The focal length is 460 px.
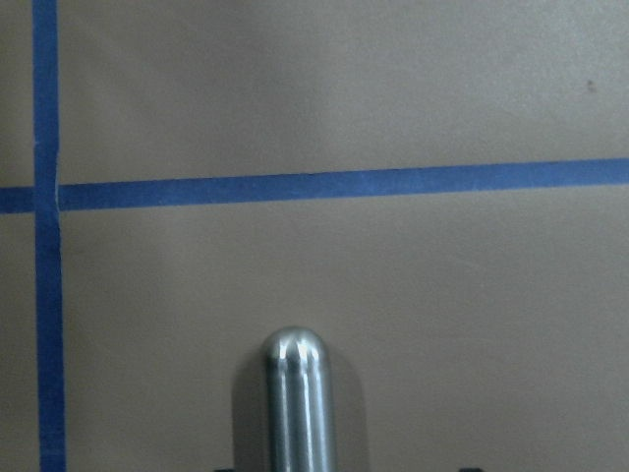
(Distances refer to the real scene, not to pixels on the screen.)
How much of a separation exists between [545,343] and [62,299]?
0.178 meters

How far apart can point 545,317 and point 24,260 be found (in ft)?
0.636

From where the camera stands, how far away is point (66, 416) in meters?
0.166

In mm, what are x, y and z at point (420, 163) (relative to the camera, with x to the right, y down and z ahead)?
(39, -28, 171)

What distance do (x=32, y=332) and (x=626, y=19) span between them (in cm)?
25.3

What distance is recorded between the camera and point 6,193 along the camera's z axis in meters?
0.171

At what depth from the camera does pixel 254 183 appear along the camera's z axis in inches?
6.73

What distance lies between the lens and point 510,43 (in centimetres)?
17.3

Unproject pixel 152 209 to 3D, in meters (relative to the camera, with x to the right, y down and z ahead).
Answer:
(-0.060, -0.011, 0.170)

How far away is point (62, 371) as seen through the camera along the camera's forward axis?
16.7cm

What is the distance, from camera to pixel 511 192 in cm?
17.0

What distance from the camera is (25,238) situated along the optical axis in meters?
0.170

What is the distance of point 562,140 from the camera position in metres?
0.171

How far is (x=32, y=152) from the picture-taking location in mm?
172

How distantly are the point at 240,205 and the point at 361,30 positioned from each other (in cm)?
8.1

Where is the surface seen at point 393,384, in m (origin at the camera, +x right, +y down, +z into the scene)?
(0.029, 0.053, 0.166)

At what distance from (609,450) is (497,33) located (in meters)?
0.159

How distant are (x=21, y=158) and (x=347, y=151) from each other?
0.403 feet
